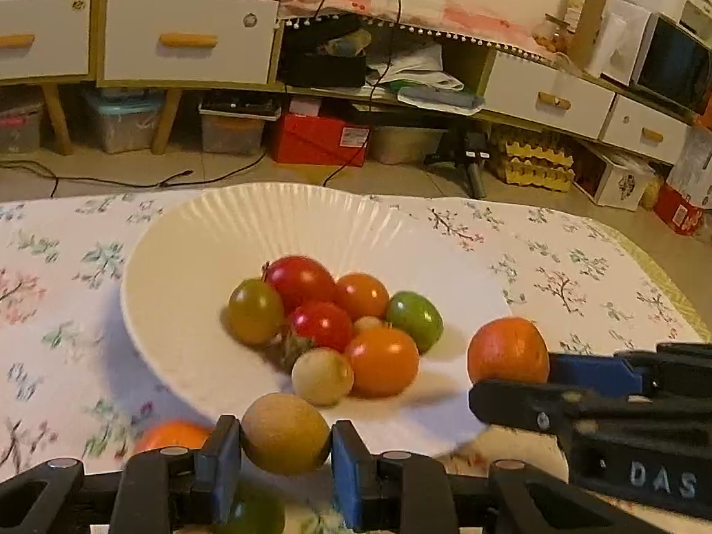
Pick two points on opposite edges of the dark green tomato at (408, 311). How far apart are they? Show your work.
True size ≈ 3.4 cm
Edge pixels: (392, 296), (438, 339)
Size in the image = sqrt((438 - 392)^2 + (339 - 296)^2) = 63 px
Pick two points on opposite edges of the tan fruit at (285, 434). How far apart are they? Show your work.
True size ≈ 2.4 cm
Edge pixels: (285, 394), (285, 475)
Size in the image = 475 - 394 = 81 px
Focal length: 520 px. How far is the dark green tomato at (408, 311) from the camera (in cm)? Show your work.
Depth = focal length * true size / size in the image = 520 * 3.4 / 63 = 28.1 cm
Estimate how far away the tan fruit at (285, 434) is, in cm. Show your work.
Depth = focal length * true size / size in the image = 520 * 2.4 / 81 = 15.4 cm
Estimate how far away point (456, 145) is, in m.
1.241
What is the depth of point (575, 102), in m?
1.197
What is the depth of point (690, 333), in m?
0.361
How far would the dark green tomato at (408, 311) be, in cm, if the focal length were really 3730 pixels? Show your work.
Depth = focal length * true size / size in the image = 3730 * 3.4 / 63 = 201.3 cm
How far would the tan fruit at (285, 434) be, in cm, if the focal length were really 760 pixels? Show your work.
Depth = focal length * true size / size in the image = 760 * 2.4 / 81 = 22.5 cm
